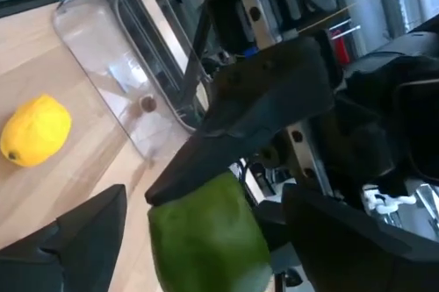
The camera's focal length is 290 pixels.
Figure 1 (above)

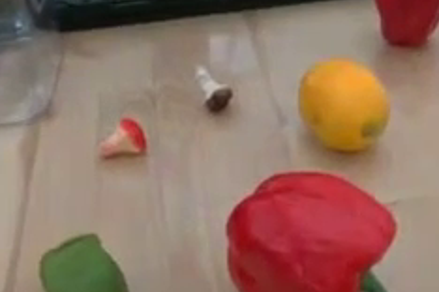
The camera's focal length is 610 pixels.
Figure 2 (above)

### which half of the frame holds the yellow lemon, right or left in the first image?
left

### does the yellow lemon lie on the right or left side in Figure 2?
right

